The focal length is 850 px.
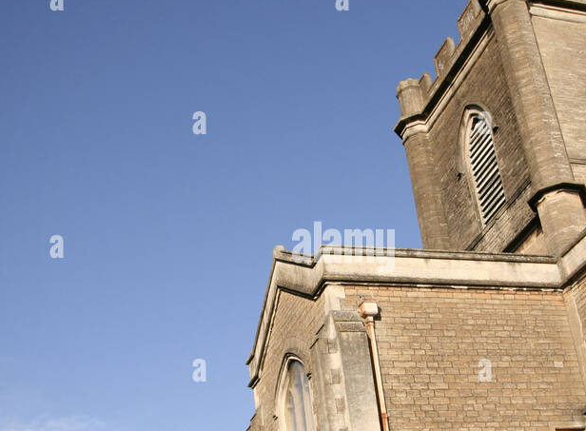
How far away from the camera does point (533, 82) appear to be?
2468cm

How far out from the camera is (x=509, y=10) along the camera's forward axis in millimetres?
26127

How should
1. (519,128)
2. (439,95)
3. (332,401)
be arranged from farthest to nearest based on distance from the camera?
1. (439,95)
2. (519,128)
3. (332,401)

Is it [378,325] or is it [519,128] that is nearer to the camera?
[378,325]

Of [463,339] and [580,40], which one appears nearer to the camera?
[463,339]

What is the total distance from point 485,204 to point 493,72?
13.5 ft

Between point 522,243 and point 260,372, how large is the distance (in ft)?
26.9

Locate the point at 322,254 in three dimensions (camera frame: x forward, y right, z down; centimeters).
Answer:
(1860, 66, 86)

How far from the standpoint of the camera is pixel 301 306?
19849 mm

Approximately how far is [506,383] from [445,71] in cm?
1437

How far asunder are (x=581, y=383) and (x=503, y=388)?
81.4 inches

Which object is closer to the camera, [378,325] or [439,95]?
[378,325]

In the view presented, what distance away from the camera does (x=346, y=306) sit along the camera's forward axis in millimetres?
18127

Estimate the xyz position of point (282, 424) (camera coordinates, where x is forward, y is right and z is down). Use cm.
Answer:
(2084, -27, 518)

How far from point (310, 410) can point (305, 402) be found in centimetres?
44

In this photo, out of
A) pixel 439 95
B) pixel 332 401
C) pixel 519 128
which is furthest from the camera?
pixel 439 95

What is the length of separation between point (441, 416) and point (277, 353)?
554cm

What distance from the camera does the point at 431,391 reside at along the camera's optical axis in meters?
17.5

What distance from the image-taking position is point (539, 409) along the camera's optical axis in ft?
59.0

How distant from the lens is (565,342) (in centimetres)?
1913

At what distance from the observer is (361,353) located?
56.3 feet

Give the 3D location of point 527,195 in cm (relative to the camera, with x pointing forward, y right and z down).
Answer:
(2363, 655, -56)

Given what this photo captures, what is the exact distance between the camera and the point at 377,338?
17.9m
